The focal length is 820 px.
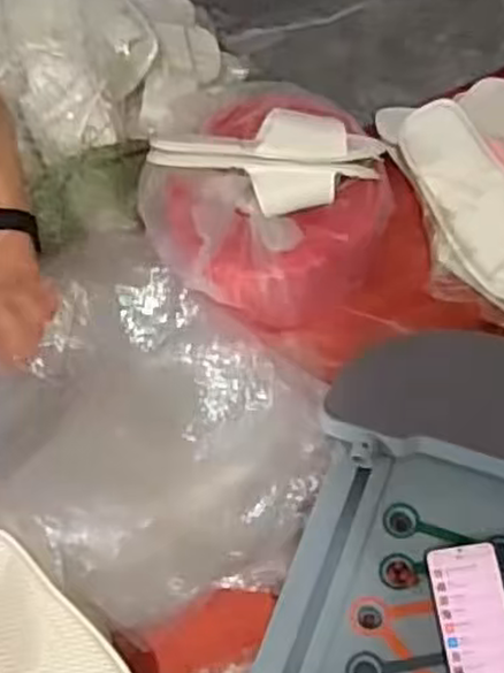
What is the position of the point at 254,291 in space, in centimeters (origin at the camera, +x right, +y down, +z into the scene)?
(0.6, -5.4, 104.0)

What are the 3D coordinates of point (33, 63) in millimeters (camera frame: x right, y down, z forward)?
(-280, -350, 1140)

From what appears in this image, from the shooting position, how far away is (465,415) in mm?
902

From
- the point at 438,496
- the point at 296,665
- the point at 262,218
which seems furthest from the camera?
the point at 262,218

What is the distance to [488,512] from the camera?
34.70 inches

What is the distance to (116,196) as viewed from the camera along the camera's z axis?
1.166 meters

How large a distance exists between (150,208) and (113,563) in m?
0.472

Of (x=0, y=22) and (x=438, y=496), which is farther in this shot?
(x=0, y=22)

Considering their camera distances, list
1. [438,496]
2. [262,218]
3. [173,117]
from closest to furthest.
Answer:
[438,496]
[262,218]
[173,117]

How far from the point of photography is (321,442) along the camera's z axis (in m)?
0.974

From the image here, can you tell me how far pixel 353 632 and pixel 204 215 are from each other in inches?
20.45

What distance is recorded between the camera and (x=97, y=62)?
1.156 m

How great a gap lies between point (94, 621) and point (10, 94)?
0.713 m

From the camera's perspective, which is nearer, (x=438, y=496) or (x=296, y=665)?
(x=296, y=665)

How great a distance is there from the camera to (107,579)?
2.846ft

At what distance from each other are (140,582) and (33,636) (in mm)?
118

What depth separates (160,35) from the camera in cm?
131.6

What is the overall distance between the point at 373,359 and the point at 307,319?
0.617 ft

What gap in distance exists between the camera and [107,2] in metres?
1.254

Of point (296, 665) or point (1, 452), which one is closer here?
point (296, 665)

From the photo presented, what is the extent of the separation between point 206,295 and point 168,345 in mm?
82

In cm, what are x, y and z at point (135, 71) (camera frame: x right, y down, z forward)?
(-16.3, -37.5, 124.0)

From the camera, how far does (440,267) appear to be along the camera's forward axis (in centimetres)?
107.7
